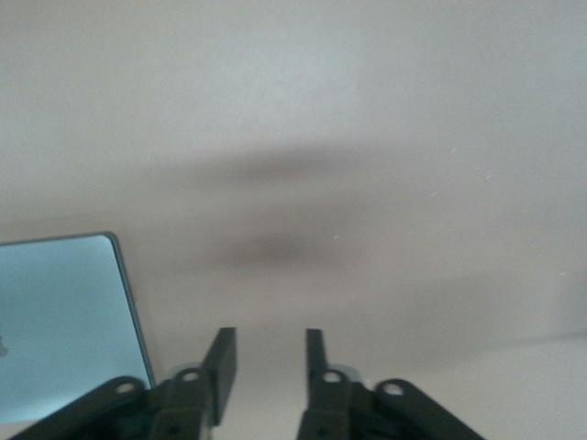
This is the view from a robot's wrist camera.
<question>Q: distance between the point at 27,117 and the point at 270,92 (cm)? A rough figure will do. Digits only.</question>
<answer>23</answer>
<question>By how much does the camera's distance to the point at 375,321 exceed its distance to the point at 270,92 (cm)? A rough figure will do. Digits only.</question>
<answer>7</answer>
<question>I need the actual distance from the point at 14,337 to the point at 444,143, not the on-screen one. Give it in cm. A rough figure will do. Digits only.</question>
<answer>50</answer>
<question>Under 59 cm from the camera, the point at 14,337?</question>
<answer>Yes.</answer>
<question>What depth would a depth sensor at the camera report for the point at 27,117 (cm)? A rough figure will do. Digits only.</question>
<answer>33</answer>
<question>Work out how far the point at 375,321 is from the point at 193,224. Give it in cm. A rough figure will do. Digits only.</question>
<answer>23</answer>
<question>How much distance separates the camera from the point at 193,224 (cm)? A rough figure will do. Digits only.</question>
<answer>37</answer>
